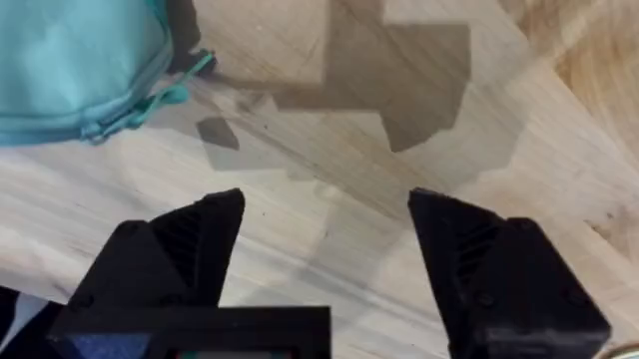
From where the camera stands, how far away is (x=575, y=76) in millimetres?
188

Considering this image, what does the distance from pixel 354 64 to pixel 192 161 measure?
0.395ft

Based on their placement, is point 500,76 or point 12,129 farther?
point 500,76

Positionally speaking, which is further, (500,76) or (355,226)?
(355,226)

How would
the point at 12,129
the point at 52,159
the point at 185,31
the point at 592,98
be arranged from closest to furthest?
1. the point at 12,129
2. the point at 185,31
3. the point at 592,98
4. the point at 52,159

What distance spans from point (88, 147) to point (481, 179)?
252 millimetres

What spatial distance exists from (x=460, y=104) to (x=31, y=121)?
19.1 cm

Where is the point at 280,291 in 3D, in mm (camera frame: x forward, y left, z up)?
(350, 42, -113)

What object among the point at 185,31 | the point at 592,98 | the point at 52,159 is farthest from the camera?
the point at 52,159

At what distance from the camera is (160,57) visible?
14.2cm

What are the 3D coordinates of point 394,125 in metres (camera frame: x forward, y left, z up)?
(0.211, -0.041, 0.028)

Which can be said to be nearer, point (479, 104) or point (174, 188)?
point (479, 104)

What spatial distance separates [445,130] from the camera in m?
0.213

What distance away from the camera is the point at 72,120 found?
0.413 feet

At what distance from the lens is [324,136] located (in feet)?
0.714

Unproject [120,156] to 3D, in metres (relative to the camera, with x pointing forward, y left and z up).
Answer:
(0.231, 0.129, 0.011)

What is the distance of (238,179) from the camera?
0.800ft

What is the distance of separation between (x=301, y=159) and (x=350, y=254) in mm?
113

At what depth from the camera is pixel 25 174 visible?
0.243 m

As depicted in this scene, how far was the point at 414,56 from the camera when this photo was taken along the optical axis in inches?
7.13

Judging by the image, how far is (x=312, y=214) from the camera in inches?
10.60

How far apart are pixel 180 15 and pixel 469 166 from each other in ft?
0.607

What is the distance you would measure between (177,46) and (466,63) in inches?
5.67
